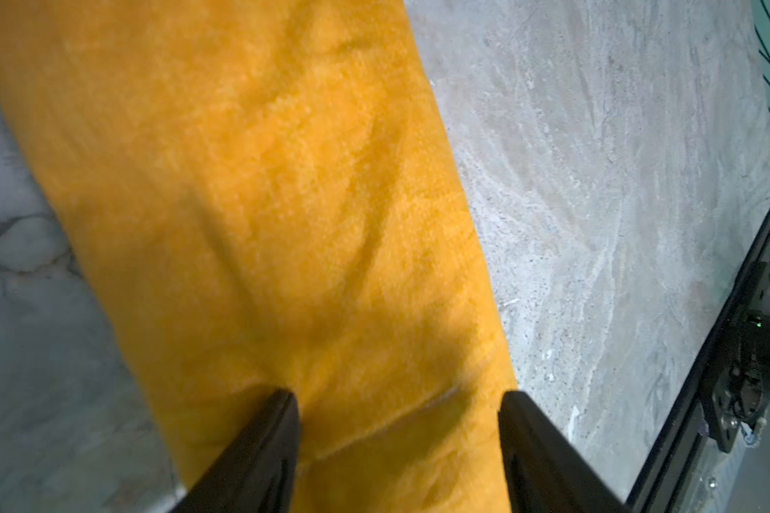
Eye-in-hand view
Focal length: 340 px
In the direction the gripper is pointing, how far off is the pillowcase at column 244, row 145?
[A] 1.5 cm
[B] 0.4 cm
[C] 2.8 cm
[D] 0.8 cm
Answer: [C]
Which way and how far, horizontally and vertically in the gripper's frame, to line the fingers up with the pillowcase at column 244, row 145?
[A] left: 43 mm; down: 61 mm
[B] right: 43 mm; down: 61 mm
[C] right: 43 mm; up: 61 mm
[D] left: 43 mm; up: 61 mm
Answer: [D]
